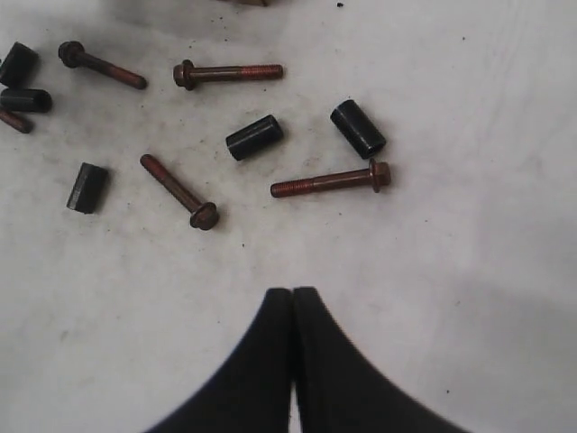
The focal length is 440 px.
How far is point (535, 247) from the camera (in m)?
0.24
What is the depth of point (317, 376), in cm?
7.5
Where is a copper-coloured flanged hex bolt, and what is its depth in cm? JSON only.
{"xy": [187, 76], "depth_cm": 30.3}
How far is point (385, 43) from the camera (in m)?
0.28
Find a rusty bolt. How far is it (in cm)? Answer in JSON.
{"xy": [21, 124], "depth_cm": 34.7}
